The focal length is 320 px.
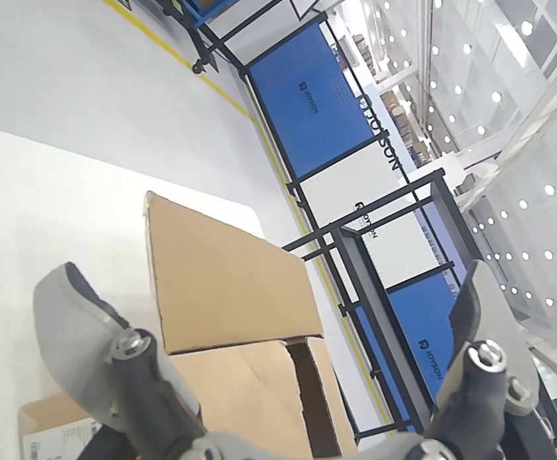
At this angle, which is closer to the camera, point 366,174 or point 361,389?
point 361,389

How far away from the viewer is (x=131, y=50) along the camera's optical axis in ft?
6.416

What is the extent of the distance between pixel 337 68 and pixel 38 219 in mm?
3473

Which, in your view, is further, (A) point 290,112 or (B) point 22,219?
(A) point 290,112

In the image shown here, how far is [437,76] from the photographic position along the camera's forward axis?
4.930m

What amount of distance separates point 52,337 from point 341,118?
11.255ft

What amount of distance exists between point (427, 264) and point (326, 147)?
5.079 ft

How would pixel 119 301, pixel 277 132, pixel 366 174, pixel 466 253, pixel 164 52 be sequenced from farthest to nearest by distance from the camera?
pixel 277 132 > pixel 366 174 > pixel 164 52 > pixel 466 253 > pixel 119 301

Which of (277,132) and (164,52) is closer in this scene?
(164,52)

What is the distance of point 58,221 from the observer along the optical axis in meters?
0.367

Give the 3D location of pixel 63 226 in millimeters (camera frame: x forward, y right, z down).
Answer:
(370, -236, -4)

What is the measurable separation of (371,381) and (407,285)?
3.380ft

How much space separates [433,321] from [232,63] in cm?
336.8

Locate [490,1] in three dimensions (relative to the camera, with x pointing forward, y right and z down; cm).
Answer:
(376.2, 266.3, -291.4)

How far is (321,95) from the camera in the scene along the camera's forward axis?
334.3cm

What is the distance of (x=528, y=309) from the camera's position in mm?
4991

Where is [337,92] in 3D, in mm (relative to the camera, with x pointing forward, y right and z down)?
(3273, 600, -1404)

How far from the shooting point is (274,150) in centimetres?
352.9

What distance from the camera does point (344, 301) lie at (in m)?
3.116

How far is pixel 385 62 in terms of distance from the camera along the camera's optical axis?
15.973 feet

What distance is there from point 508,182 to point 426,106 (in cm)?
193.0

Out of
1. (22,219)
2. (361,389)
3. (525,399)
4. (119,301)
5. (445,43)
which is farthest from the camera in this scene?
(445,43)

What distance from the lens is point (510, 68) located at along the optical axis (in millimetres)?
4043
